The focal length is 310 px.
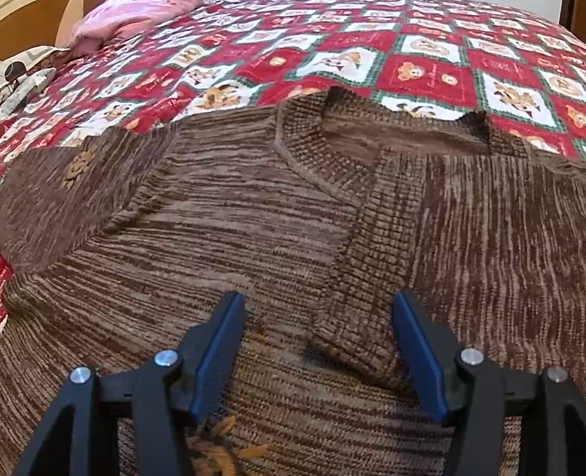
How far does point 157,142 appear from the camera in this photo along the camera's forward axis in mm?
192

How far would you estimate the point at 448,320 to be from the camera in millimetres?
93

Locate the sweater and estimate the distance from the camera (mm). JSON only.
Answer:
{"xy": [233, 221], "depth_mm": 134}

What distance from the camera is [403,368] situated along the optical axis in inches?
3.35

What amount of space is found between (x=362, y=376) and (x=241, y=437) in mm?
41

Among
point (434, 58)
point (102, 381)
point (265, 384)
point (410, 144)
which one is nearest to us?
point (102, 381)

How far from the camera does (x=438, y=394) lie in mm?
61

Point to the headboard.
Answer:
(15, 20)

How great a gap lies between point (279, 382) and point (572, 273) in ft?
0.397

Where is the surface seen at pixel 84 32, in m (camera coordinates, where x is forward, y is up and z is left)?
(0.554, 0.512, 0.552)

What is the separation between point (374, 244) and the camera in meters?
0.114

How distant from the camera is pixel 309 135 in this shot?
0.164m

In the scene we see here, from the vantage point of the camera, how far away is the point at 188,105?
22.6 cm

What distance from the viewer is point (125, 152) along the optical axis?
0.632ft

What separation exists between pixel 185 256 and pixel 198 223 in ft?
0.059

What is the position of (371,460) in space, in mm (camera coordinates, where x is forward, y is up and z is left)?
(71, -62, -20)

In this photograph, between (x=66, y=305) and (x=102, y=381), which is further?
(x=66, y=305)

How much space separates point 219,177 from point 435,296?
0.114 metres

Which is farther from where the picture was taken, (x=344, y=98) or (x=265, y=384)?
(x=344, y=98)
